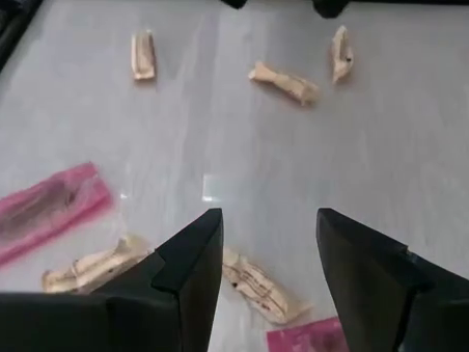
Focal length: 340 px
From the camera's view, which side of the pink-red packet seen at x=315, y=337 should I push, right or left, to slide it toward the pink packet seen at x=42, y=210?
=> Right.
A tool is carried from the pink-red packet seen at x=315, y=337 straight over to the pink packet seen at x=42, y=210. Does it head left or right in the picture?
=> Left.
